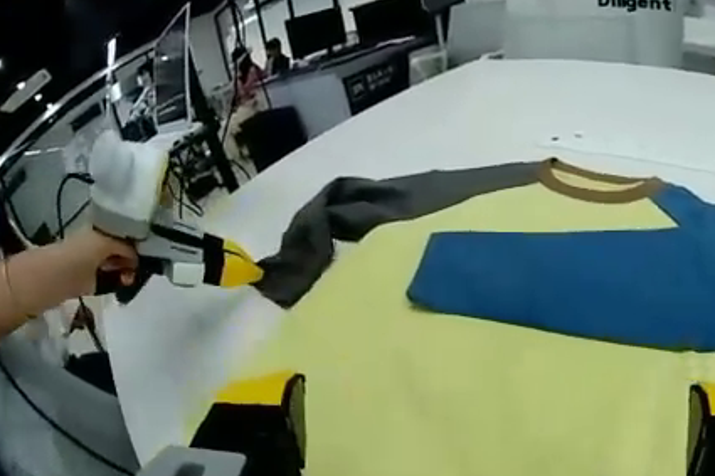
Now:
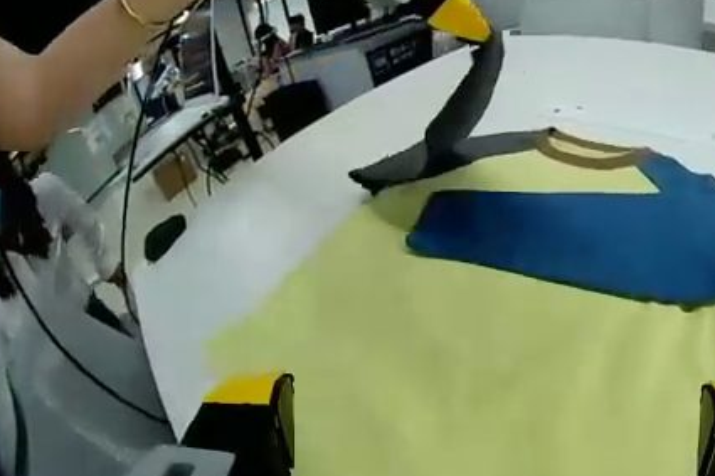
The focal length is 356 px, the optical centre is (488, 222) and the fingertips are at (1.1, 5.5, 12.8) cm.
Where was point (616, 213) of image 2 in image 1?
[635, 252]
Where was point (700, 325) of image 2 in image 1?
out of view
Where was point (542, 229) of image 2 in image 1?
[557, 274]
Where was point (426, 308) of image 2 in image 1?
[435, 373]
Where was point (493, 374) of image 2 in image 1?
[516, 447]
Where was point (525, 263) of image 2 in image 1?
[543, 315]
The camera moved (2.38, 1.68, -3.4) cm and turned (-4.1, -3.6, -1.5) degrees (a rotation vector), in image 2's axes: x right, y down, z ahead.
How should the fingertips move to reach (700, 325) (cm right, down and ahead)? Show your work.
In image 1: out of view, so can't triangulate
Estimated depth: about 19.7 cm
Right of the camera: about 14.0 cm
Down from the camera: about 6.8 cm
Offset = (right, down, depth) - fingertips = (14.0, 6.8, 19.7) - (1.1, 5.5, 12.8) = (12.9, 1.3, 6.9) cm
Would closing now pinch that exact spot? no
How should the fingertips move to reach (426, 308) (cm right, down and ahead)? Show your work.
In image 1: (435, 373)
Lens distortion: too large to triangulate
Estimated depth: about 25.2 cm
Right of the camera: about -4.5 cm
Down from the camera: about 6.3 cm
Offset = (right, down, depth) - fingertips = (-4.5, 6.3, 25.2) - (1.1, 5.5, 12.8) = (-5.6, 0.8, 12.4) cm
Would closing now pinch that exact spot? no
